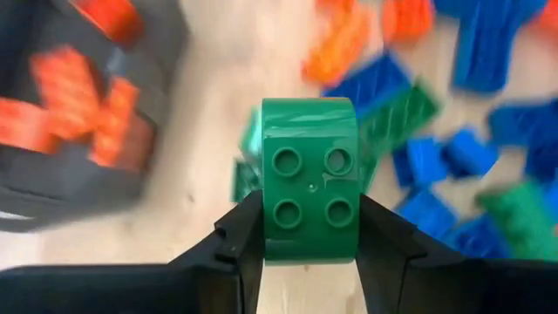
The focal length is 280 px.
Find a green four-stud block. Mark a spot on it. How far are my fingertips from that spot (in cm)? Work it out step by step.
Where the fingertips would meet: at (307, 209), depth: about 11.0 cm
Green four-stud block: at (310, 178), depth: about 8.8 cm
Ahead = object depth - fingertip depth = 8.8 - 11.0 = -2.2 cm
Right of the fingertips: about -0.1 cm
Down from the fingertips: about -1.3 cm
Distance = sqrt(ahead^2 + right^2 + down^2) = sqrt((-2.2)^2 + (-0.1)^2 + (-1.3)^2) = 2.6 cm
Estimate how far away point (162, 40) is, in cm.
20.2
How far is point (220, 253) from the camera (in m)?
0.062
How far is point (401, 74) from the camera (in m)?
0.220
